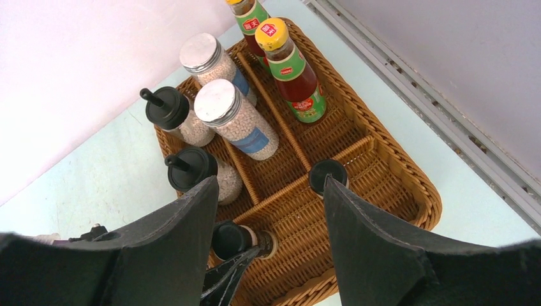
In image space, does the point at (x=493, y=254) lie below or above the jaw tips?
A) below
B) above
A)
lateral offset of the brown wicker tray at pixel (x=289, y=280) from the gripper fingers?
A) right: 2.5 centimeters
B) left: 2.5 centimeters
A)
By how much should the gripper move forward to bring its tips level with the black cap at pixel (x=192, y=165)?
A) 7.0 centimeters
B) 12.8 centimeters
B)
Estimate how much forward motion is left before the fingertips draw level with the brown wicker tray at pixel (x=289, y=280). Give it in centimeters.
1.8 centimeters
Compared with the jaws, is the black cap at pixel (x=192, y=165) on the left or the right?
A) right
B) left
B)
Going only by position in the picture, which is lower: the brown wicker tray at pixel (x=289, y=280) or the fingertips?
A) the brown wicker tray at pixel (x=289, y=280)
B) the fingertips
A)
